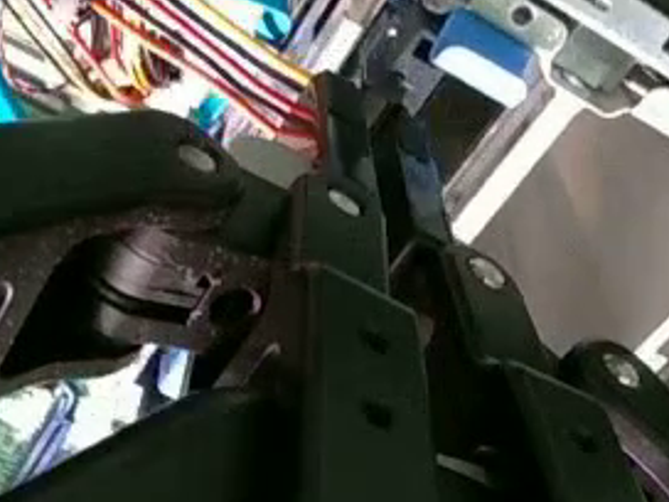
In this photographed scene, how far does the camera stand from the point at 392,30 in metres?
0.171

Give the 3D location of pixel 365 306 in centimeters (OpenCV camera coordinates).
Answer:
(0.3, 0.5, 9.9)

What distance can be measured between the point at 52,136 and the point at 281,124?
6.0 cm

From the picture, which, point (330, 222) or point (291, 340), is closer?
point (291, 340)

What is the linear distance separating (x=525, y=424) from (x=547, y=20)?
86 mm

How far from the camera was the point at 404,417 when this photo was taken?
0.087 meters

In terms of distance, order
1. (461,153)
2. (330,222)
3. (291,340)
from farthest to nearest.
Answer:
1. (461,153)
2. (330,222)
3. (291,340)

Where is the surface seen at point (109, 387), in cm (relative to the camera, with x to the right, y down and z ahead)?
(-9.0, 5.5, 38.8)

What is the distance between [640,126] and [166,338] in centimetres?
19.1

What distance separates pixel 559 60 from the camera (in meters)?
0.172

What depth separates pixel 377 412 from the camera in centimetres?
8.6

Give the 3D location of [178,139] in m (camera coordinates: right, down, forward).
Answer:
(-0.019, -0.013, 0.116)

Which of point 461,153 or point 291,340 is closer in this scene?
point 291,340

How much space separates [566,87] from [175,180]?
0.288 ft

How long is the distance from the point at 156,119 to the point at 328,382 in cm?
4.6

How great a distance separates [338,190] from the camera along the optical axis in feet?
0.421

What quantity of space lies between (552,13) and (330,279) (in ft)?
0.272

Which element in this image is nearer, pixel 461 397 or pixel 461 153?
pixel 461 397

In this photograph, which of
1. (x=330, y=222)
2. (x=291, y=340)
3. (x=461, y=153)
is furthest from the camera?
(x=461, y=153)

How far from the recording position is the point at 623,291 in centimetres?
23.8

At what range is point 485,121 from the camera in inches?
6.95

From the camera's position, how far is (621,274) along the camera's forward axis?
24.4 centimetres

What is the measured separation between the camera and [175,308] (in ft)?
0.370
